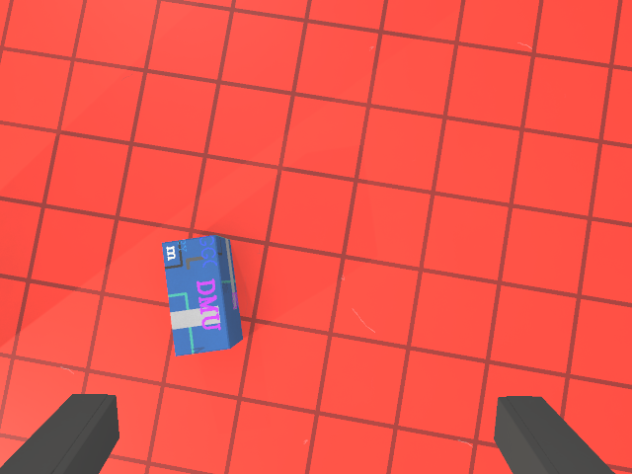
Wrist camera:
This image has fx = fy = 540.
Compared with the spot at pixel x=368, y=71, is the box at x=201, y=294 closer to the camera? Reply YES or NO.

YES.

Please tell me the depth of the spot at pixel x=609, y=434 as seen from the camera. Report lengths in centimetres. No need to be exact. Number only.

37

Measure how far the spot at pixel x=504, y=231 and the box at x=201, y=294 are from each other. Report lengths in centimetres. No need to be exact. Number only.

22

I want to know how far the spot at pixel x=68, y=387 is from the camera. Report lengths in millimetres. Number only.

386

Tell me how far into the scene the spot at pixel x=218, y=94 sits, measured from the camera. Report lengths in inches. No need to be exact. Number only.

16

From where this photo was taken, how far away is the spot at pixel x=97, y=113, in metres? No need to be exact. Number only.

0.40

